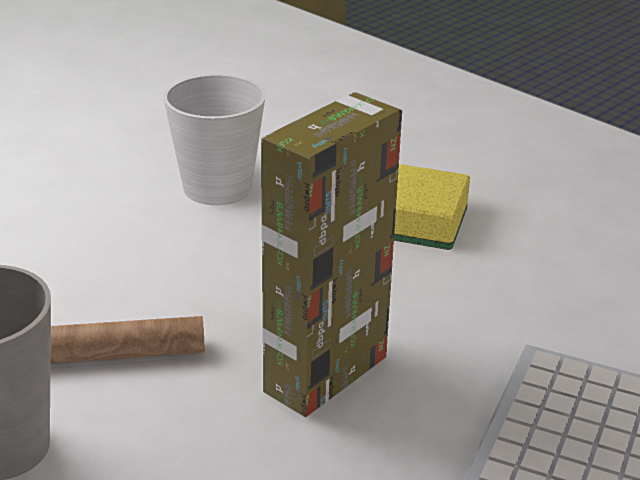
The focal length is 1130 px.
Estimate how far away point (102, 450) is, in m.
0.691
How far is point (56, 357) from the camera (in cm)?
74.8
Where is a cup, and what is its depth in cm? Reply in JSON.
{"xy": [216, 140], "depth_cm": 89.5}
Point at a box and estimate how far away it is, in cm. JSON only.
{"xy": [327, 248], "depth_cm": 66.5}
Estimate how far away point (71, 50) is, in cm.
119.9
